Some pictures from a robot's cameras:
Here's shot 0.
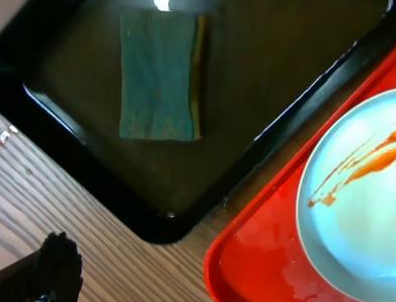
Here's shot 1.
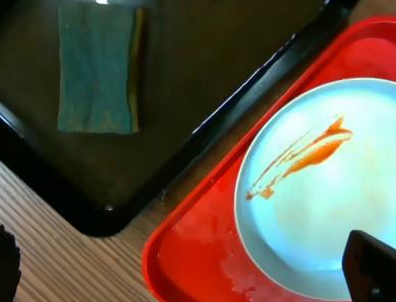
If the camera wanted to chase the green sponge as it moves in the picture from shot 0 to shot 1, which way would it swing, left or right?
left

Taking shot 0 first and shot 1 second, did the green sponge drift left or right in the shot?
left

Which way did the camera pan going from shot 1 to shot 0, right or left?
left

